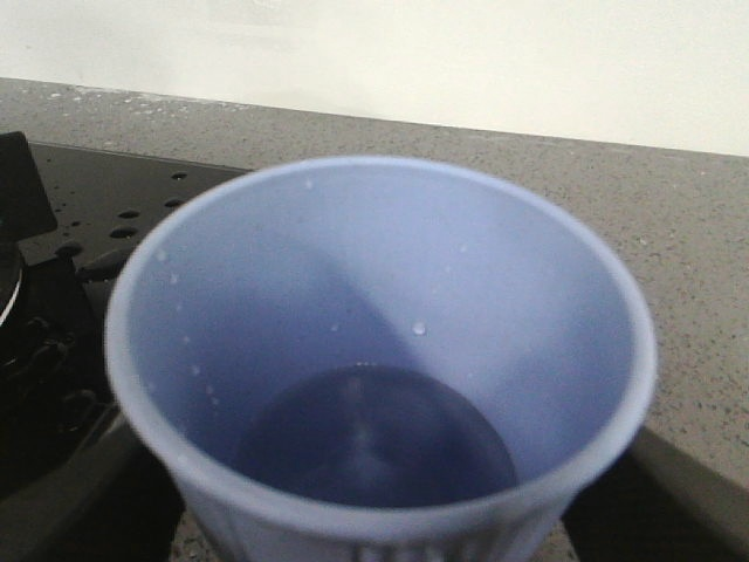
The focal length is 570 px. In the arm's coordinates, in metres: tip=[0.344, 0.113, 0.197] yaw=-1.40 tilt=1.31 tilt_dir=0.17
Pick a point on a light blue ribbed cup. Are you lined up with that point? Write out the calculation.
Light blue ribbed cup: at (300, 269)
Where the gripper would land if lowered vertically: (383, 460)
Gap right in the picture ≈ -0.017 m
Gap up in the picture ≈ 0.021 m
Picture right, in the arm's axes = (cos(yaw), sin(yaw)) = (cos(-1.40), sin(-1.40)) = (0.170, -0.985)
Picture up, in the arm's axes = (-sin(yaw), cos(yaw)) = (0.985, 0.170)
Move = gap right · picture right + gap up · picture up = -0.017 · (0.170, -0.985) + 0.021 · (0.985, 0.170) = (0.018, 0.020) m
New position = tip + move = (0.344, 0.113) + (0.018, 0.020) = (0.362, 0.133) m
Distance to move = √(0.018² + 0.020²) = 0.027 m
Lined up (within 0.02 m)? 0.027 ≥ 0.02, so no
